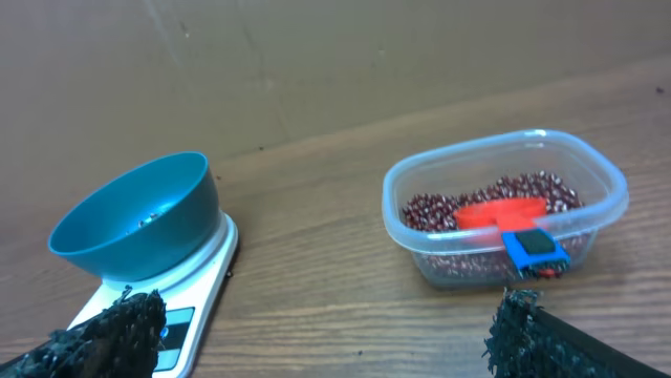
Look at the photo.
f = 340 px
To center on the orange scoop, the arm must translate right.
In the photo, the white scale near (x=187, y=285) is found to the left of the gripper.
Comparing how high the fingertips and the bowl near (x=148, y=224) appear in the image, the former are lower.
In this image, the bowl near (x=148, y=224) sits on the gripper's left.
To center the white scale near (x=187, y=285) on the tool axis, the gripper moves 14.6 centimeters left and 15.6 centimeters down.
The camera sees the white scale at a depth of 33.6 centimeters.
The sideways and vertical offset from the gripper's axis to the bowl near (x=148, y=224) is 16.0 centimeters left and 7.9 centimeters down.
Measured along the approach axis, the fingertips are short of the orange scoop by 16.8 centimeters.
